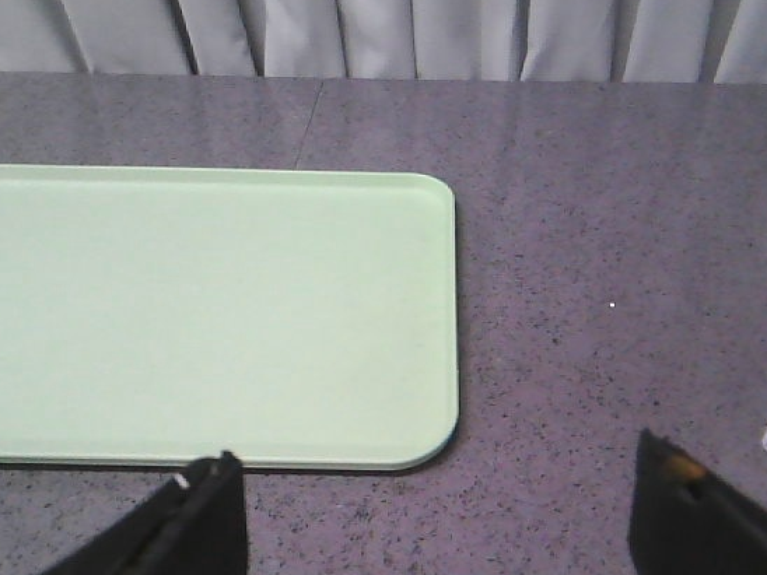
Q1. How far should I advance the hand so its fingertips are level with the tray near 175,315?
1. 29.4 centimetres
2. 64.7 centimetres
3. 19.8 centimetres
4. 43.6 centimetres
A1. 1. 29.4 centimetres

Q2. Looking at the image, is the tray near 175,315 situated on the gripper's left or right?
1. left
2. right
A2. 1. left

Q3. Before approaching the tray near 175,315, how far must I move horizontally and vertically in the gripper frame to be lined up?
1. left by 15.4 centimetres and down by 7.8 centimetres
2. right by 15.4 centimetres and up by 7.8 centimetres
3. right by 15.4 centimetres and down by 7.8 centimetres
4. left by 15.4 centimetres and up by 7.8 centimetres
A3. 1. left by 15.4 centimetres and down by 7.8 centimetres

